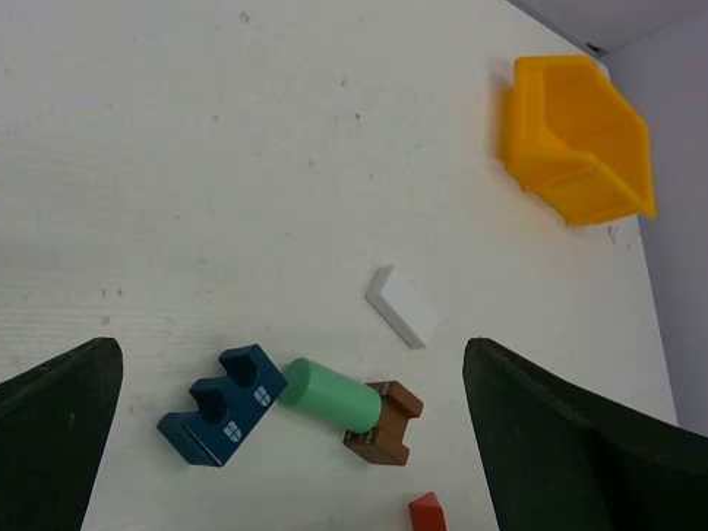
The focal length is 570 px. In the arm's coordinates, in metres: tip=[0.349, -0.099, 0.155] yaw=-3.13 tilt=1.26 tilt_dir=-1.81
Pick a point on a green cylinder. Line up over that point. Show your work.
Green cylinder: at (319, 392)
Spot straight below the gripper: (89, 423)
Gap right in the picture ≈ 0.117 m
Gap up in the picture ≈ 0.022 m
Picture right, in the arm's axes = (cos(yaw), sin(yaw)) = (cos(-3.13), sin(-3.13)) = (-1.000, -0.012)
Picture up, in the arm's axes = (-sin(yaw), cos(yaw)) = (0.012, -1.000)
Move = gap right × picture right + gap up × picture up = 0.117 × (-1.000, -0.012) + 0.022 × (0.012, -1.000) = (-0.117, -0.023) m
New position = tip + move = (0.349, -0.099) + (-0.117, -0.023) = (0.232, -0.122) m
Length of the move = √((-0.117)² + (-0.023)²) = 0.119 m
Lined up to begin with (within 0.02 m)? 0.119 ≥ 0.02, so no
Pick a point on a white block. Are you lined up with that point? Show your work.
White block: at (394, 297)
Spot straight below the gripper: (89, 423)
Gap right in the picture ≈ 0.195 m
Gap up in the picture ≈ 0.098 m
Picture right, in the arm's axes = (cos(yaw), sin(yaw)) = (cos(-3.13), sin(-3.13)) = (-1.000, -0.012)
Picture up, in the arm's axes = (-sin(yaw), cos(yaw)) = (0.012, -1.000)
Move = gap right × picture right + gap up × picture up = 0.195 × (-1.000, -0.012) + 0.098 × (0.012, -1.000) = (-0.194, -0.100) m
New position = tip + move = (0.349, -0.099) + (-0.194, -0.100) = (0.155, -0.199) m
Length of the move = √((-0.194)² + (-0.100)²) = 0.218 m
Lined up (within 0.02 m)? 0.218 ≥ 0.02, so no
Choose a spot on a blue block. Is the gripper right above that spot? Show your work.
Blue block: at (209, 433)
Spot straight below the gripper: (89, 423)
Gap right in the picture ≈ 0.048 m
Gap up in the picture ≈ -0.005 m
Picture right, in the arm's axes = (cos(yaw), sin(yaw)) = (cos(-3.13), sin(-3.13)) = (-1.000, -0.012)
Picture up, in the arm's axes = (-sin(yaw), cos(yaw)) = (0.012, -1.000)
Move = gap right × picture right + gap up × picture up = 0.048 × (-1.000, -0.012) + (-0.005) × (0.012, -1.000) = (-0.048, 0.004) m
New position = tip + move = (0.349, -0.099) + (-0.048, 0.004) = (0.301, -0.095) m
Length of the move = √((-0.048)² + 0.004²) = 0.048 m
Lined up (within 0.02 m)? 0.048 ≥ 0.02, so no
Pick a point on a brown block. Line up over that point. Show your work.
Brown block: at (382, 446)
Spot straight below the gripper: (89, 423)
Gap right in the picture ≈ 0.168 m
Gap up in the picture ≈ -0.006 m
Picture right, in the arm's axes = (cos(yaw), sin(yaw)) = (cos(-3.13), sin(-3.13)) = (-1.000, -0.012)
Picture up, in the arm's axes = (-sin(yaw), cos(yaw)) = (0.012, -1.000)
Move = gap right × picture right + gap up × picture up = 0.168 × (-1.000, -0.012) + (-0.006) × (0.012, -1.000) = (-0.168, 0.004) m
New position = tip + move = (0.349, -0.099) + (-0.168, 0.004) = (0.181, -0.095) m
Length of the move = √((-0.168)² + 0.004²) = 0.168 m
Lined up to begin with (within 0.02 m)? 0.168 ≥ 0.02, so no
